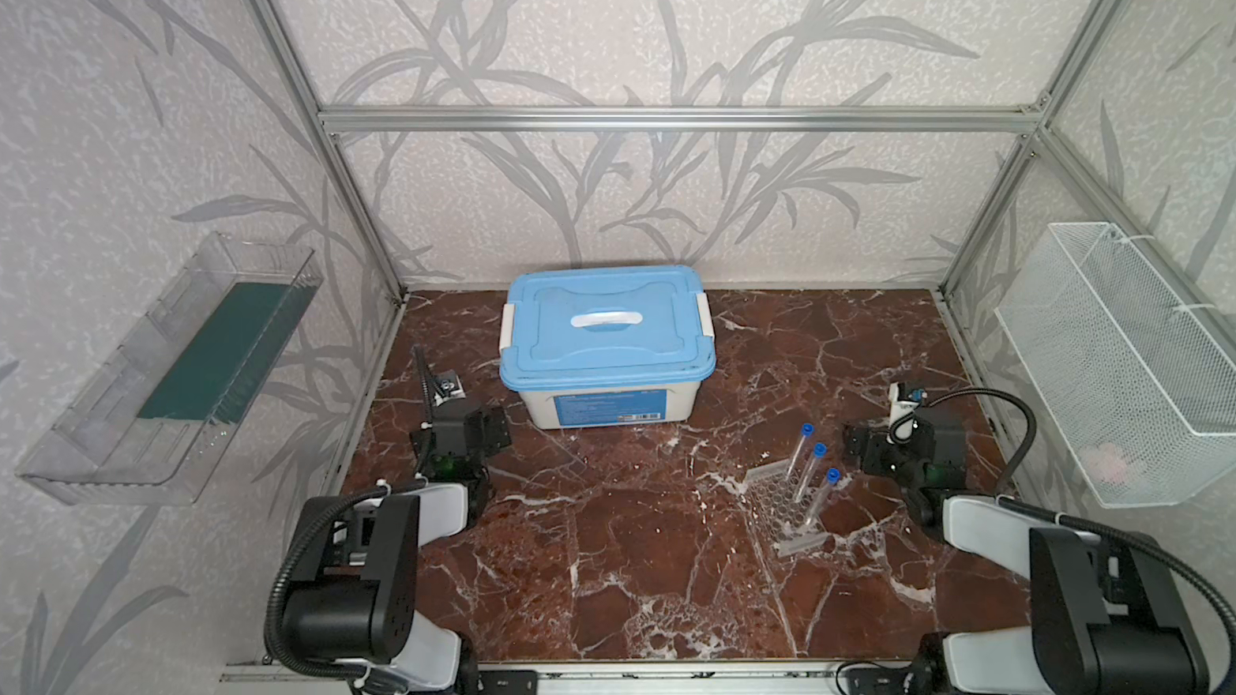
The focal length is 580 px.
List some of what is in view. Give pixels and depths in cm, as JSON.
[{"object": "clear acrylic test tube rack", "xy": [796, 527], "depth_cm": 90.0}, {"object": "white wire mesh basket", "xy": [1144, 380], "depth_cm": 64.7}, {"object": "pink item in basket", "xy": [1107, 461], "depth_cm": 74.0}]
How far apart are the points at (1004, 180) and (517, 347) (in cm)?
91.3
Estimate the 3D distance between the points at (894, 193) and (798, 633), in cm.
79.9
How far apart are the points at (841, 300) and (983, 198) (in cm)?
32.1
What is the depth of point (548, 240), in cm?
119.4
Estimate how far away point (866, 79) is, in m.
0.944
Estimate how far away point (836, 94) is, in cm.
96.4
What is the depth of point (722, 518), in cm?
91.7
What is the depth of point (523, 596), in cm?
84.2
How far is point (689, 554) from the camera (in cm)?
87.9
